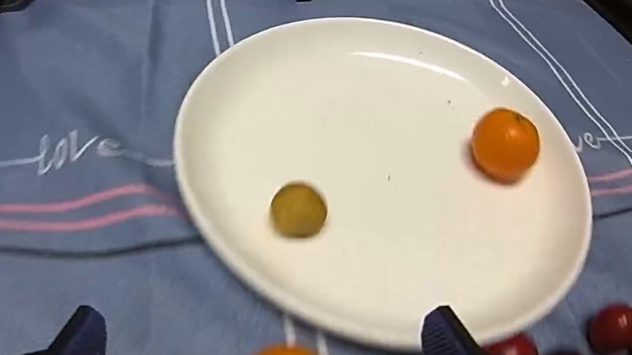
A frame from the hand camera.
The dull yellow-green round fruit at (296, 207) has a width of 1.1 inches.
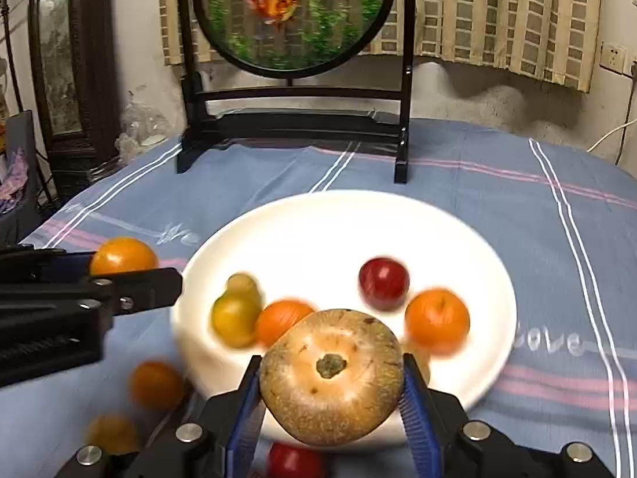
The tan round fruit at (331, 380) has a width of 1.7 inches.
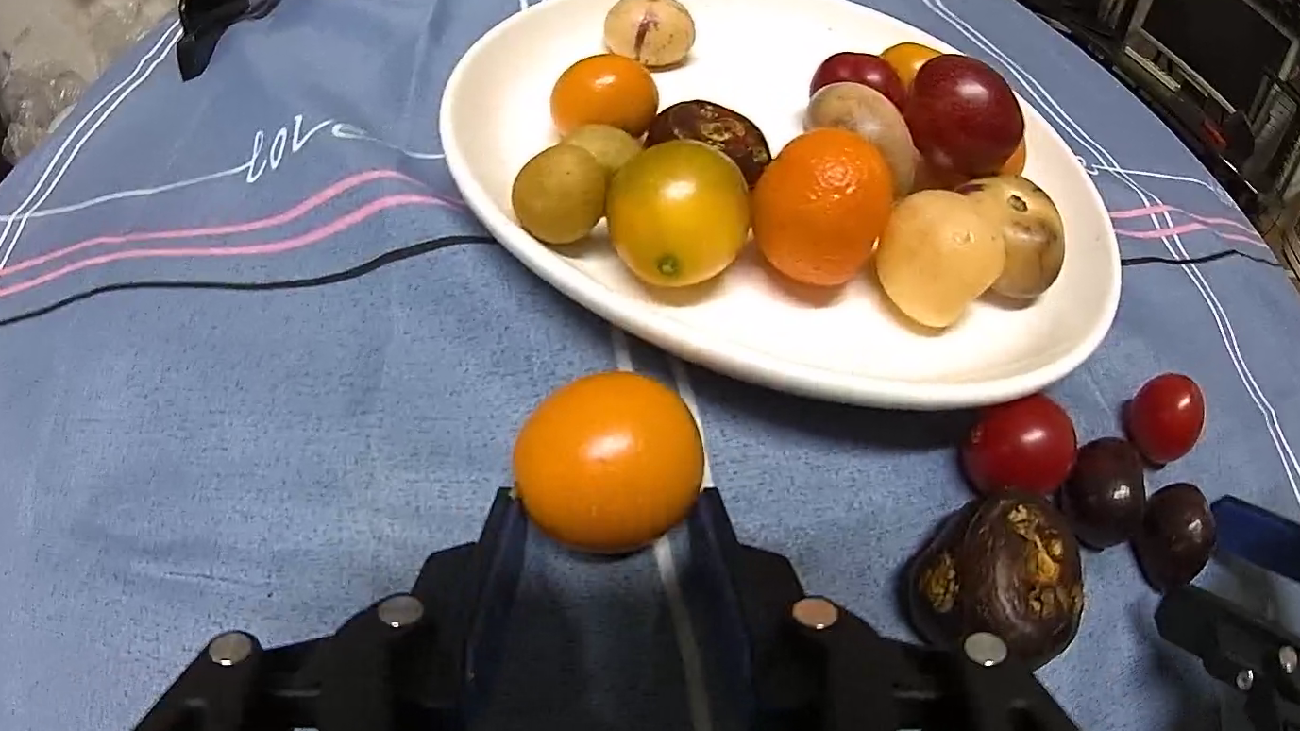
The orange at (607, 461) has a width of 1.5 inches.
